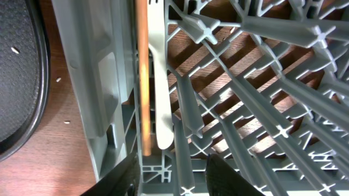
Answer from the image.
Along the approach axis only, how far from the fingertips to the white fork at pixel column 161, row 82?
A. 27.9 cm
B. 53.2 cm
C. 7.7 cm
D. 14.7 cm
C
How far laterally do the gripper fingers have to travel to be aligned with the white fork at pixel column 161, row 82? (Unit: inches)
Left by 0.4 in.
